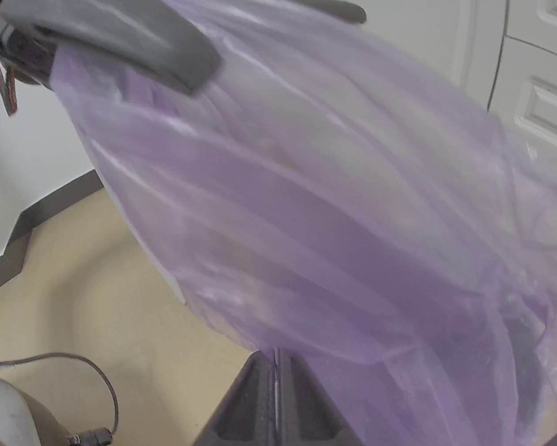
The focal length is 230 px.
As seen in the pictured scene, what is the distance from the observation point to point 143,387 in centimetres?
28.5

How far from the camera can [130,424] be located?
23.8 centimetres

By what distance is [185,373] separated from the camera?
30.8 cm

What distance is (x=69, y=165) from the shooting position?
2.284ft

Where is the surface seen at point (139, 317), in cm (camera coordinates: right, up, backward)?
(-27.5, -18.6, -38.4)

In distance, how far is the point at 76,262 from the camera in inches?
20.17

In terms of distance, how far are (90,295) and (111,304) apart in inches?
3.44

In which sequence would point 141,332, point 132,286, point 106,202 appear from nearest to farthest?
point 141,332
point 132,286
point 106,202

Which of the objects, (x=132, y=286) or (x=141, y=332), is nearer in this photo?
(x=141, y=332)

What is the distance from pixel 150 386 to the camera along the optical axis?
0.287 meters

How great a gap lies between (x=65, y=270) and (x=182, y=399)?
0.532 m

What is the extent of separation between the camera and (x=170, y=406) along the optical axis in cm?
26.7

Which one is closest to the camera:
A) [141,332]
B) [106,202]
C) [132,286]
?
[141,332]

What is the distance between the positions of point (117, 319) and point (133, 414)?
0.196 meters

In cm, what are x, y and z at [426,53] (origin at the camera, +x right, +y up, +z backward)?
(27.2, 31.2, -31.8)

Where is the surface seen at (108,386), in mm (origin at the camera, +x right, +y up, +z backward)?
(-296, -282, -277)

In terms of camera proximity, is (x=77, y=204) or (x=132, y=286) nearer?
(x=132, y=286)

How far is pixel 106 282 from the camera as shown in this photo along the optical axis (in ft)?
1.492

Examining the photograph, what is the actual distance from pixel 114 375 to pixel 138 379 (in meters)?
0.054

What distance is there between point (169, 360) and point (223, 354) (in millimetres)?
96

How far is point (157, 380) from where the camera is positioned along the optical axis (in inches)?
11.66

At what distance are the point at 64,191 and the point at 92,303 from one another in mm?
632
